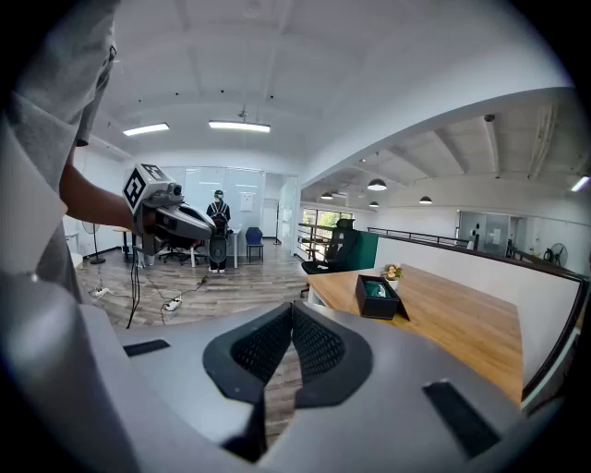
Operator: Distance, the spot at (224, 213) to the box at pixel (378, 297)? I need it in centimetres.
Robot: 268.1 centimetres
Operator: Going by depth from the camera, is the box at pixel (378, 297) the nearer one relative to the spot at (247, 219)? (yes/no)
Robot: yes
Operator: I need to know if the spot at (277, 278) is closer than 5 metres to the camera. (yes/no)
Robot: yes
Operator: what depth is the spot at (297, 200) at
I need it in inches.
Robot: 161.9 inches
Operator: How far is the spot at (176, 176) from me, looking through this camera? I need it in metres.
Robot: 2.920 metres
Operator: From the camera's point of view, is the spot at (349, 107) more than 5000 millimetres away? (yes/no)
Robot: no
